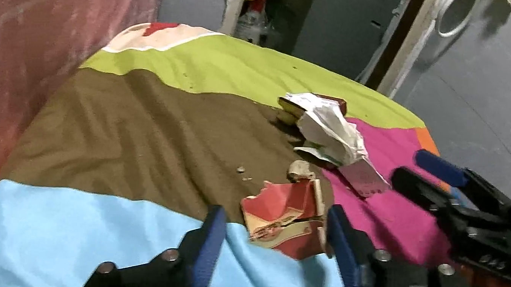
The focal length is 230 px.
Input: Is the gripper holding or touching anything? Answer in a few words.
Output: Possibly a torn red piece.
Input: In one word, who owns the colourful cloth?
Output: Unknown
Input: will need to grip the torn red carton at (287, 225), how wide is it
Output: Roughly 4.3 cm
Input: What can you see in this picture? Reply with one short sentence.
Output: I can see a multicoloured cloth, a torn red piece of packaging, some crumpled pale scraps, small crumbs and black-and-blue gripper parts.
